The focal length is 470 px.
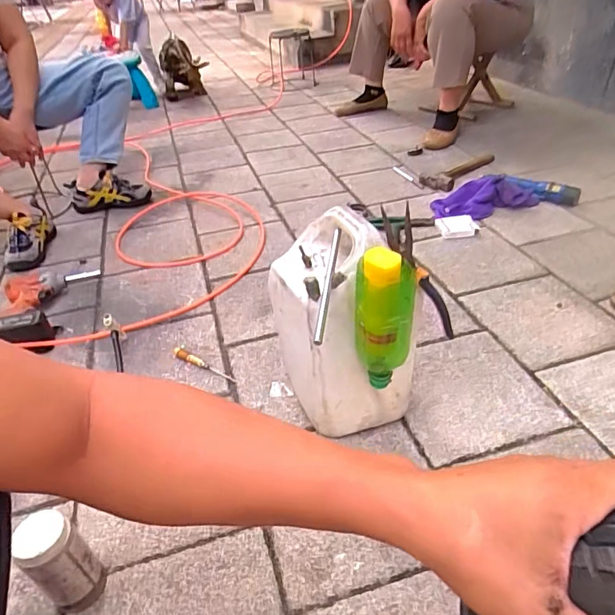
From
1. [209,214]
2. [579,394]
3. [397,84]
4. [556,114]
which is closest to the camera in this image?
[579,394]

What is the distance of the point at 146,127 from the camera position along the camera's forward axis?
7.197ft

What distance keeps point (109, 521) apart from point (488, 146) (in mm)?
1537

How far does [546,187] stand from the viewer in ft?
4.19

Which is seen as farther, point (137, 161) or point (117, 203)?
point (137, 161)

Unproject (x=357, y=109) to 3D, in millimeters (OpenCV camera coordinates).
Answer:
(213, -847, 2024)

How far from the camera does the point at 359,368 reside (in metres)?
0.64

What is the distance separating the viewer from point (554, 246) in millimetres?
1131

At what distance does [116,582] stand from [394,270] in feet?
1.66

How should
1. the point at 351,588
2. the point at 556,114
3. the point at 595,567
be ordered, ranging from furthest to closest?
the point at 556,114 > the point at 351,588 > the point at 595,567

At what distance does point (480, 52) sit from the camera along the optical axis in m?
1.59

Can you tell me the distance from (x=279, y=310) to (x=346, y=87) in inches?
76.65

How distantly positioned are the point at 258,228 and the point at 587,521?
44.64 inches

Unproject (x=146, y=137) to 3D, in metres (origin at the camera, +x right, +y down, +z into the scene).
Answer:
(-0.710, -0.747, 2.077)

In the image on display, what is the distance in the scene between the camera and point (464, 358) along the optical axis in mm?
847

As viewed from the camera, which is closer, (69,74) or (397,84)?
(69,74)

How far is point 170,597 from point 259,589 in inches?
4.20

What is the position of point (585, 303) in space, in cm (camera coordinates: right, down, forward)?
(55.5, -0.7, 94.2)

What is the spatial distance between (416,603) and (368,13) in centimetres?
210.3

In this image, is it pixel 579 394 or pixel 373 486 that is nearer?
pixel 373 486

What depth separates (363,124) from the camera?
1.91 metres

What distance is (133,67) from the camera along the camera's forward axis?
93.67 inches

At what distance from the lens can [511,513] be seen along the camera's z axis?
0.26 meters
